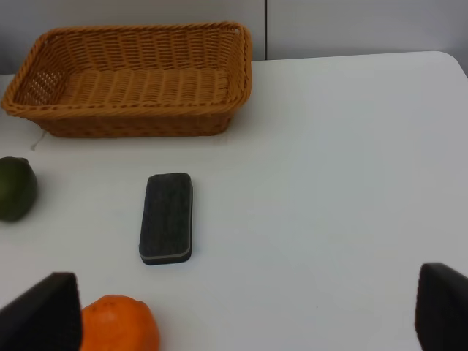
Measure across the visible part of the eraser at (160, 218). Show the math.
True size ≈ 5.0 cm
Endpoints: (142, 218), (191, 219)
Size in pixels = √((191 − 142)² + (219 − 218)²) = 49 px
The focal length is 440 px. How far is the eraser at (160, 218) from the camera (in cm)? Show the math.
Depth = focal length × true size ÷ size in pixels = 440 × 5.0 ÷ 49 = 44.9 cm
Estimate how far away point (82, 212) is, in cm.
48.2
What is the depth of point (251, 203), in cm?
48.1
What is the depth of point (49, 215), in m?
0.481
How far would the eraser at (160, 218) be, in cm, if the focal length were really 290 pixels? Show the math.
Depth = focal length × true size ÷ size in pixels = 290 × 5.0 ÷ 49 = 29.6 cm
